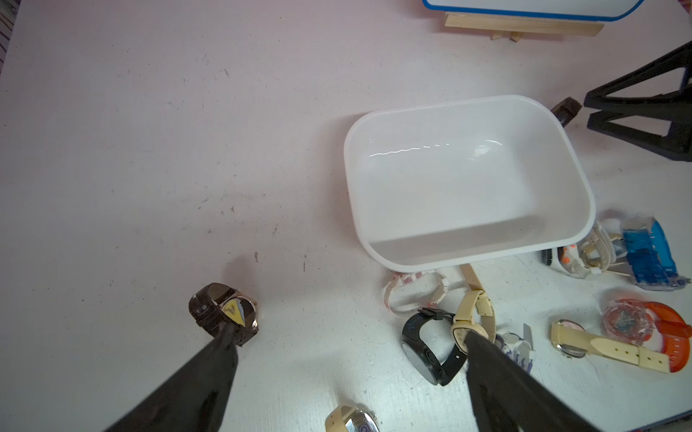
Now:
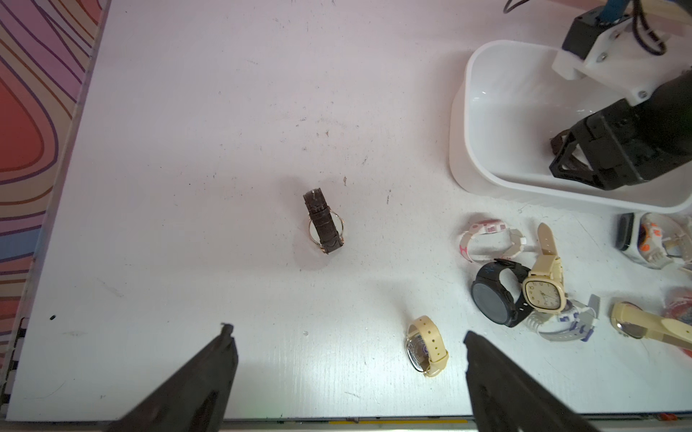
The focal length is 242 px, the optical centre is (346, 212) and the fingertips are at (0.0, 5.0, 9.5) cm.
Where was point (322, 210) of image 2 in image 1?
[210, 313]
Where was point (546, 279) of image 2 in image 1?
[468, 325]
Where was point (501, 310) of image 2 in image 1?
[427, 372]
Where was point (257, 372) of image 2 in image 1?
out of view
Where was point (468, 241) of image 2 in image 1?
[388, 296]
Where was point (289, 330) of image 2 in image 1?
out of view
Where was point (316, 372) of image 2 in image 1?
out of view
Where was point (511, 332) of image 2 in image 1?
[446, 391]
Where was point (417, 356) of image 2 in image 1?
out of view
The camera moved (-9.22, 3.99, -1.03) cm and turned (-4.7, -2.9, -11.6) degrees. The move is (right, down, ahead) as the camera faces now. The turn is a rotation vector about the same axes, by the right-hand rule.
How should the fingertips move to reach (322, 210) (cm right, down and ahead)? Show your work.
Match in image 1: (210, 313)
Lens distortion: small
Without the rotation = (210, 313) rotated by (4.7, 2.9, 11.6) degrees = (214, 262)
Disparity in x = 214 - 322 = -108 px
Pixels from centre = 214 - 346 = -132 px
Depth = (focal length * move right - pixels from centre * move ahead) / disparity = (242 * (-9.22) - (-132) * (-1.03)) / (-108) = (-2231.24 - 135.96) / (-108) = -2367.2 / (-108) = 21.9 cm
Right of the camera = (x - centre x) * depth / focal length = (322 - 346) * 21.9 / 242 = -2.2 cm
Down from the camera = (y - centre y) * depth / focal length = (210 - 212) * 21.9 / 242 = -0.2 cm
From the fingertips = (right, down, depth) - fingertips = (-2.2, -0.2, 21.9) - (0.0, 5.0, 9.5) = (-2.2, -5.2, 12.4) cm
Between the fingers? no
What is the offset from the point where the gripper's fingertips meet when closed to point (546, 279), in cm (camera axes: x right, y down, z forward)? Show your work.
Match in image 1: (468, 325)
Lens distortion: small
Without the rotation = (468, 325) rotated by (4.7, 2.9, 11.6) degrees = (455, 327)
Disparity in x = 455 - 546 = -91 px
Pixels from centre = 455 - 346 = 109 px
Depth = (focal length * move right - pixels from centre * move ahead) / disparity = (242 * (-9.22) - 109 * (-1.03)) / (-91) = (-2231.24 - (-112.27)) / (-91) = -2118.97 / (-91) = 23.3 cm
Right of the camera ~ 19.2 cm
Down from the camera ~ 6.1 cm
From the fingertips = (right, down, depth) - fingertips = (19.2, 6.1, 23.3) - (0.0, 5.0, 9.5) = (19.2, 1.1, 13.8) cm
Between the fingers? no
